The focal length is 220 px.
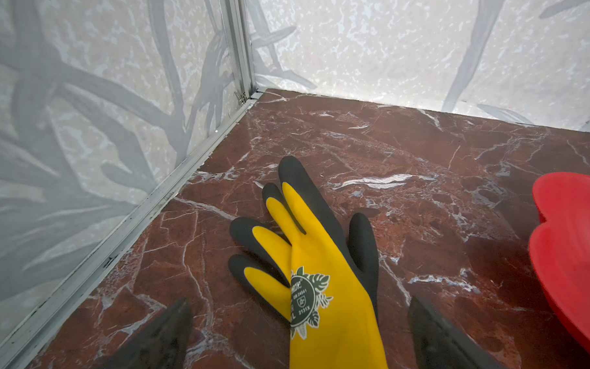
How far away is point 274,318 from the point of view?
0.541 feet

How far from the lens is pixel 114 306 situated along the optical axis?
173 mm

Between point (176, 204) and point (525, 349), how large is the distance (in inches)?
12.34

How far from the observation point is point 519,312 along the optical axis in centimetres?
16.3

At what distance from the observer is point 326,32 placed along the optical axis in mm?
375

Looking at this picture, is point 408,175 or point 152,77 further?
point 152,77

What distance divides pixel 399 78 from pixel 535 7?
0.173 m

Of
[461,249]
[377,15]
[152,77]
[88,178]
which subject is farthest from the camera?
[377,15]

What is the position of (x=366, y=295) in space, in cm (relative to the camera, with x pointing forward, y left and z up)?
(14.0, -4.6, -6.7)

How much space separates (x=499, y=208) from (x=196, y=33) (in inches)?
17.88

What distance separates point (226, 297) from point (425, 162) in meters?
0.268

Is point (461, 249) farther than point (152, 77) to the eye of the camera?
No

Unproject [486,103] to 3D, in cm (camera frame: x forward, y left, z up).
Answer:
(36.5, -32.6, 12.9)

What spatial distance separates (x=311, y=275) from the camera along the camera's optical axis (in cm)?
14.5

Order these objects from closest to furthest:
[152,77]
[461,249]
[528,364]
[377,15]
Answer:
[528,364]
[461,249]
[152,77]
[377,15]

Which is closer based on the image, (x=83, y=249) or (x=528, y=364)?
(x=528, y=364)

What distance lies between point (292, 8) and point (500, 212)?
40.2 cm

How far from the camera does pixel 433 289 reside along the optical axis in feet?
0.576

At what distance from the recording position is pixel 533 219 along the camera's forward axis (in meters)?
0.217

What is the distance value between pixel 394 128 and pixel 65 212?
0.412 meters

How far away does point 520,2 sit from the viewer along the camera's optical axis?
0.283 metres

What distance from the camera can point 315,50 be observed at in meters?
0.398

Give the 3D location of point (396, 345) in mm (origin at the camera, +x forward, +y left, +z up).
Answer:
(152, -72, -105)
